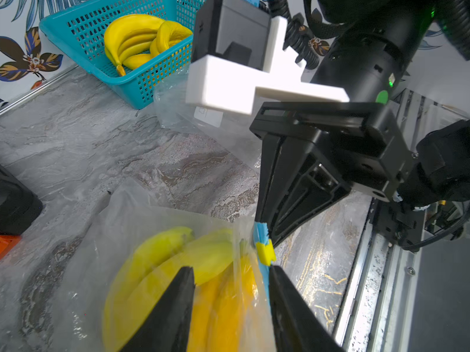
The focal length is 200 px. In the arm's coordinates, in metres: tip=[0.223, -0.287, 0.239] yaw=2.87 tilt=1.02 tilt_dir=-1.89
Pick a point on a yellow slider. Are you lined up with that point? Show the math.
Yellow slider: pixel (265, 251)
Going straight down, the gripper lands at: (222, 288)
Gap right in the picture ≈ 0.023 m
Gap up in the picture ≈ 0.016 m
Picture right, in the arm's axes = (cos(yaw), sin(yaw)) = (cos(2.87), sin(2.87)) = (-0.963, 0.268)
Picture up, in the arm's axes = (-sin(yaw), cos(yaw)) = (-0.268, -0.963)
Move = gap right × picture right + gap up × picture up = 0.023 × (-0.963, 0.268) + 0.016 × (-0.268, -0.963) = (-0.026, -0.009) m
Target = tip + move = (0.223, -0.287) + (-0.026, -0.009) = (0.197, -0.296) m
Length of the move = √((-0.026)² + (-0.009)²) = 0.028 m
Lined up (within 0.02 m)? 0.028 ≥ 0.02, so no
